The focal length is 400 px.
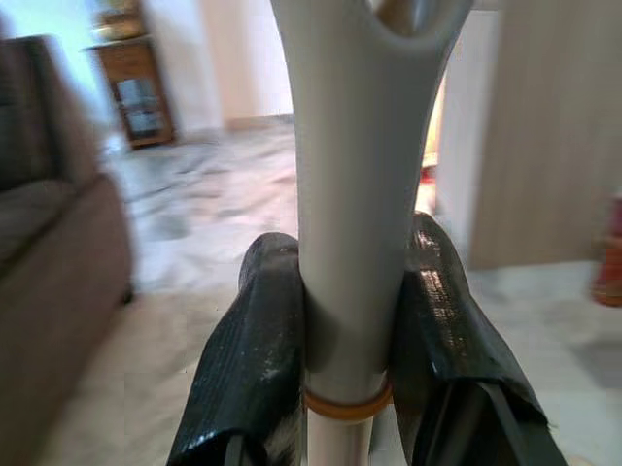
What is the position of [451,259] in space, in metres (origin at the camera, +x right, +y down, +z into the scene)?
(0.027, 0.006, 0.079)

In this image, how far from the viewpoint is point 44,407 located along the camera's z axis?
2.890ft

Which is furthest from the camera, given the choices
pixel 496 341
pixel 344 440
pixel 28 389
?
pixel 28 389

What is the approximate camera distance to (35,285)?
874 mm

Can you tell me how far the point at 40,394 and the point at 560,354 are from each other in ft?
4.008

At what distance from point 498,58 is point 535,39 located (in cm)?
8.9

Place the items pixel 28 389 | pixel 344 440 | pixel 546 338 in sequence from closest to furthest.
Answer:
1. pixel 344 440
2. pixel 28 389
3. pixel 546 338

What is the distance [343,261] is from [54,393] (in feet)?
3.618

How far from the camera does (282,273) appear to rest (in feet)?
0.238

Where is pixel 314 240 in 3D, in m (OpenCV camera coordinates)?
(0.000, 0.001, 0.068)

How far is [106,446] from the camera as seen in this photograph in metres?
0.889

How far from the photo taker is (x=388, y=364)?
83 millimetres

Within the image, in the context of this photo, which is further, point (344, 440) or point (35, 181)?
point (35, 181)

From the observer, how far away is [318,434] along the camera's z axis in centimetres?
9.8

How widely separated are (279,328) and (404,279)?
0.027 metres

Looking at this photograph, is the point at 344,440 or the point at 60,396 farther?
the point at 60,396

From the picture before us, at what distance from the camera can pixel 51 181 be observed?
0.946 m

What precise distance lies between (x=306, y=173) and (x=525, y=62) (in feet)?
3.589

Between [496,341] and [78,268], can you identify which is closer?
[496,341]

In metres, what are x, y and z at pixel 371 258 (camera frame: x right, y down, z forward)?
(0.010, 0.005, 0.067)

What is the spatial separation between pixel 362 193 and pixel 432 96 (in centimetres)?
1.9

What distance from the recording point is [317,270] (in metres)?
0.071

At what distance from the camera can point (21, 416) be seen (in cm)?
83.2
